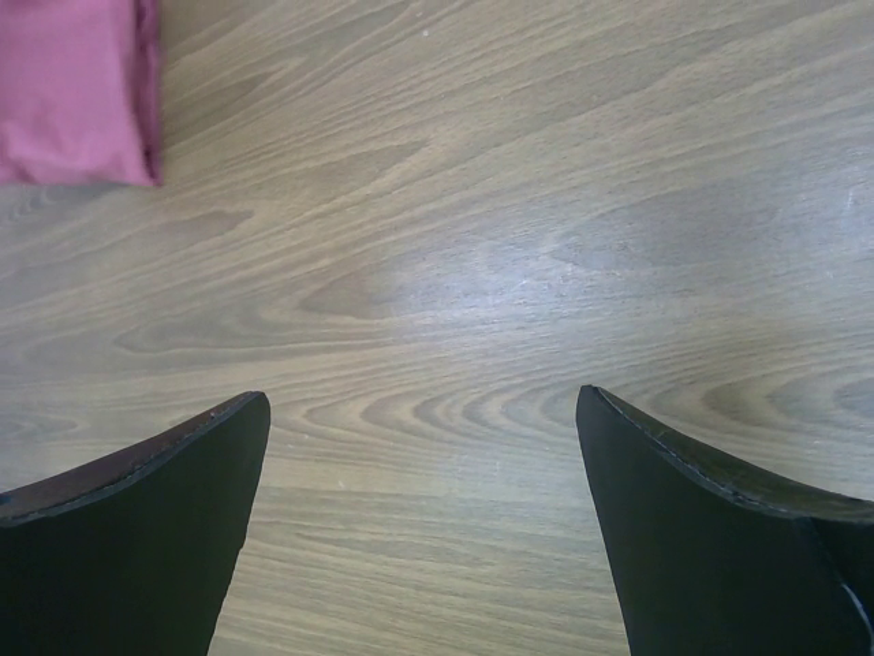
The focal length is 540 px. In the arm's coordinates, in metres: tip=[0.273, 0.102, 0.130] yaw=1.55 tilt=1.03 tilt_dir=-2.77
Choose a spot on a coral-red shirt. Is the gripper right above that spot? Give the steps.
Coral-red shirt: at (75, 89)
Going straight down, the gripper lands at: (558, 380)
Error right in the image ~ -0.333 m
Error up in the image ~ 0.204 m
Image right, in the arm's axes = (cos(yaw), sin(yaw)) = (cos(1.55), sin(1.55)) = (0.021, 1.000)
Image up, in the arm's axes = (-sin(yaw), cos(yaw)) = (-1.000, 0.021)
Move = error right * image right + error up * image up = -0.333 * (0.021, 1.000) + 0.204 * (-1.000, 0.021) = (-0.211, -0.329) m
Target = tip + move = (0.273, 0.102) + (-0.211, -0.329) = (0.062, -0.227) m
Length of the move = sqrt((-0.211)**2 + (-0.329)**2) = 0.391 m
Lined up (within 0.02 m)? 0.391 >= 0.02, so no
